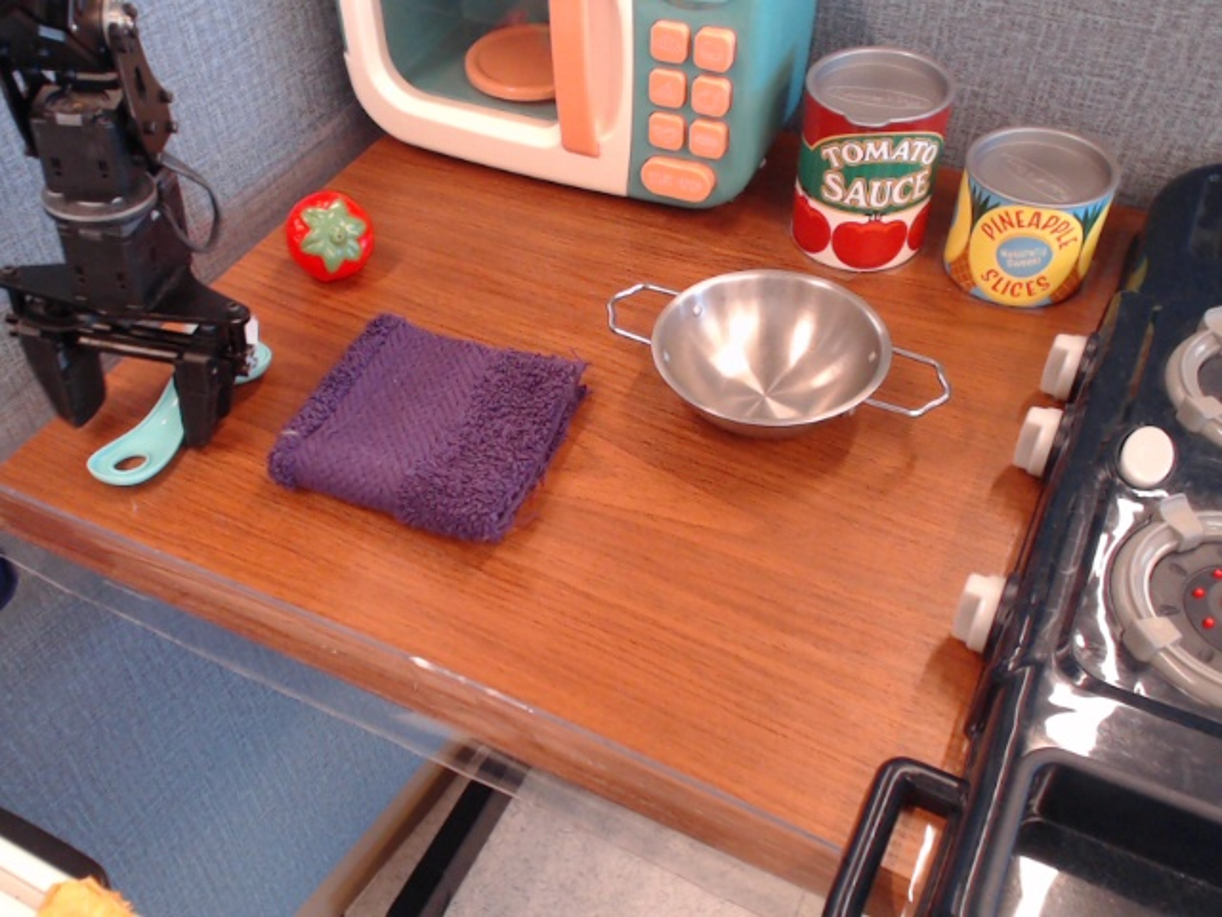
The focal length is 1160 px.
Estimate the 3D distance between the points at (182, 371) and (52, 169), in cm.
8.9
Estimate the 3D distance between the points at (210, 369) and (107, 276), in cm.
5.1
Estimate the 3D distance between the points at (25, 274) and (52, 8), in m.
0.14
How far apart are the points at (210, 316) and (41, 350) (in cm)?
7.4
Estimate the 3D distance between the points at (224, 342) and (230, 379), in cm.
2.6
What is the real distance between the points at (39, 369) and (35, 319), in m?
0.02
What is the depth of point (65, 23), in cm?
35.1
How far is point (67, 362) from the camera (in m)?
0.48
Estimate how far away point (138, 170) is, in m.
0.43
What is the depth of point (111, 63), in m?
0.39
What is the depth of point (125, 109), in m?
0.41
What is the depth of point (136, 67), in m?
0.40
